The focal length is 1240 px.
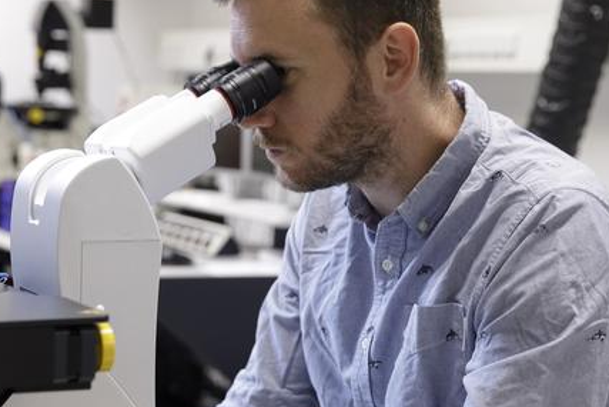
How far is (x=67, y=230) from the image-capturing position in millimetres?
1003

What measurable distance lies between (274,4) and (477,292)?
0.36 meters

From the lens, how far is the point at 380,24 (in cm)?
131

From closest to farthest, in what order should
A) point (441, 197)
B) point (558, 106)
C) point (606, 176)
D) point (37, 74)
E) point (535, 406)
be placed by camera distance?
point (535, 406)
point (441, 197)
point (558, 106)
point (606, 176)
point (37, 74)

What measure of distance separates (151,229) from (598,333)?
0.42 metres

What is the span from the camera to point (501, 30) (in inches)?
139

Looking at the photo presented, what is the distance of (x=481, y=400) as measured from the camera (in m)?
1.12

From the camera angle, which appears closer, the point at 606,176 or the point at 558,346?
the point at 558,346

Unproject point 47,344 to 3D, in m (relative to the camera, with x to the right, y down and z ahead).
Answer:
(-0.18, 0.10, 0.87)

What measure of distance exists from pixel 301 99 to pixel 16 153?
322 centimetres

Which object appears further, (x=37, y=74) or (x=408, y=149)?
(x=37, y=74)

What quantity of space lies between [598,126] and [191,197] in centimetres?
153

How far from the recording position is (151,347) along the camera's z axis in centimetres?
107

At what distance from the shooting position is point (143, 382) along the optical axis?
1.05 metres

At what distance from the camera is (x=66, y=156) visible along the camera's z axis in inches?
42.4

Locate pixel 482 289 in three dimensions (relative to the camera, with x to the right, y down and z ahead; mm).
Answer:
(173, 83, 1212)

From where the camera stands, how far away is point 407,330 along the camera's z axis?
1291mm

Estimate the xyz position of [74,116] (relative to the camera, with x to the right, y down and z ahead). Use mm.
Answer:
(-805, -305, 4337)

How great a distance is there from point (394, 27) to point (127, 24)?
15.6ft

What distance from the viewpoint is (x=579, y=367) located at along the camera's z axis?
1.14 m

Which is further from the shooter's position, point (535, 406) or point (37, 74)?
point (37, 74)

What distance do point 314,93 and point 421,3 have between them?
6.4 inches

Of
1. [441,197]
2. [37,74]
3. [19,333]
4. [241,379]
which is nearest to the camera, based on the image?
[19,333]
